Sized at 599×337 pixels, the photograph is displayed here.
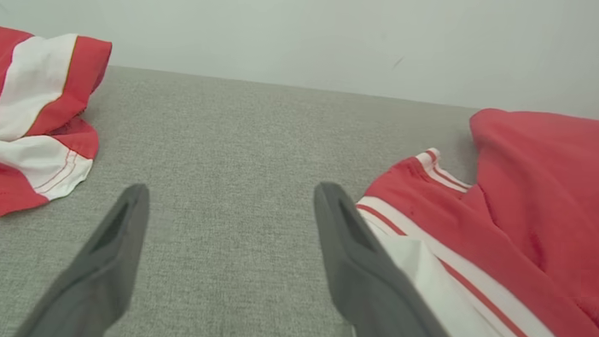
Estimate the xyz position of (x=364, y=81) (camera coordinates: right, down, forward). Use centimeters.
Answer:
(9.9, -13.4, 67.0)

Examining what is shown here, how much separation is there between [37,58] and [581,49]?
2.470 ft

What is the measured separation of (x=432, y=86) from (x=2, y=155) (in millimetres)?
618

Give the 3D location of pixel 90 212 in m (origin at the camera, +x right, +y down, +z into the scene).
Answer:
(-0.124, 0.026, 0.230)

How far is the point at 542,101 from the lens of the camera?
73.3 cm

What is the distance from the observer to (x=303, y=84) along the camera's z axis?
65.5 cm

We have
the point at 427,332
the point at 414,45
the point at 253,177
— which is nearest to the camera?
the point at 427,332

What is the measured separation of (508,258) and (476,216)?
3.1 cm

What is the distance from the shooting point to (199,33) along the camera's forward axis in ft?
1.945

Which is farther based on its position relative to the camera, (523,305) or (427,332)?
(523,305)

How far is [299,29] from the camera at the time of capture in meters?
0.614

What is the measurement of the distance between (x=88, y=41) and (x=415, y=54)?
50.4cm

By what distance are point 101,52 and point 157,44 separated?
0.327 meters

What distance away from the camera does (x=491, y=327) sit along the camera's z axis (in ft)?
0.694

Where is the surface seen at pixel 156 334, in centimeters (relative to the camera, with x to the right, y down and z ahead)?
(-6.6, 7.8, 18.3)

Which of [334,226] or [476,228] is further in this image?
[476,228]

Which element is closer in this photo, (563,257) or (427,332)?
(427,332)

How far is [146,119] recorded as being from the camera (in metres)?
0.330

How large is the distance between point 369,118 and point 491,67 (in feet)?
1.201

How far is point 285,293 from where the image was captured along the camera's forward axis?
0.216 metres

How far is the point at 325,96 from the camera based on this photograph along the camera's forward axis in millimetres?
457

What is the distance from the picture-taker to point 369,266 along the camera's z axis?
8.3 centimetres

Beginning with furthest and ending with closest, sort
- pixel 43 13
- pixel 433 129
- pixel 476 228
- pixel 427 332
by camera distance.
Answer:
1. pixel 43 13
2. pixel 433 129
3. pixel 476 228
4. pixel 427 332
